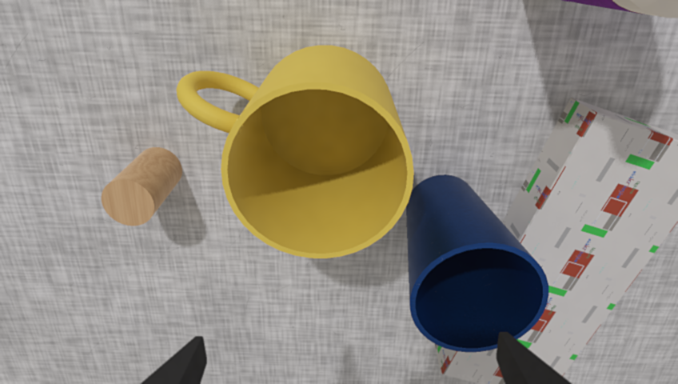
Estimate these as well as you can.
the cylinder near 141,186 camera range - 0.28 meters
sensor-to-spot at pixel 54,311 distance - 0.39 meters
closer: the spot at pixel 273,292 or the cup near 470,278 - the cup near 470,278
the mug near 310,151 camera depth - 0.32 meters
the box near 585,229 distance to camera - 0.31 meters
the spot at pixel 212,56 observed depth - 0.29 meters
